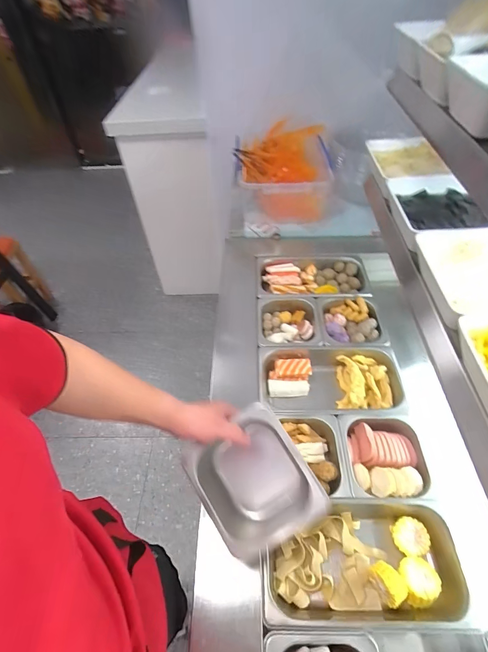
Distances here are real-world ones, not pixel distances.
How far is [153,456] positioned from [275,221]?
1081 mm

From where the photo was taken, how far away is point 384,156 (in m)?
0.893

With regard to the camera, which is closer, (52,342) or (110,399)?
(52,342)

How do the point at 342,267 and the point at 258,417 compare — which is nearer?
the point at 258,417

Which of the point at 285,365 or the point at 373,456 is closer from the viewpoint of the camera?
the point at 373,456

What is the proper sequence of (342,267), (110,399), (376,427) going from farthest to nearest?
(342,267) → (376,427) → (110,399)

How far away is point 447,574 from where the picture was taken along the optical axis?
0.551 m

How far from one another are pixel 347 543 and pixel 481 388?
357 mm

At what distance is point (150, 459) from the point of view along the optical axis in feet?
4.713

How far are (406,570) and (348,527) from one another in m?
0.105

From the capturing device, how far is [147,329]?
74.67 inches

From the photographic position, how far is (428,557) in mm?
589

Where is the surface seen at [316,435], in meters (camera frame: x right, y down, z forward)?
(0.154, 0.231, 0.713)

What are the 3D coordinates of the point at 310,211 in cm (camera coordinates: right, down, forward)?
(22.0, -38.0, 111.4)

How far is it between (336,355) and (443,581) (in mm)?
457

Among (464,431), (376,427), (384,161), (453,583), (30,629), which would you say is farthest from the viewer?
(384,161)

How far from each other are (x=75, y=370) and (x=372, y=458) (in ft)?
1.867

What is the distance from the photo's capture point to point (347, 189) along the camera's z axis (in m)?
1.210

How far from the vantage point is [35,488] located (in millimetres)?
251

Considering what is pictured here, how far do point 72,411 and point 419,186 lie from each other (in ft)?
2.759

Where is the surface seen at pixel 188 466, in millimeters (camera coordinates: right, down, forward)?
(-83, 210, 504)

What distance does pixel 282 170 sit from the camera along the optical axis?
3.899 feet

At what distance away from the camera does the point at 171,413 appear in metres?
0.479
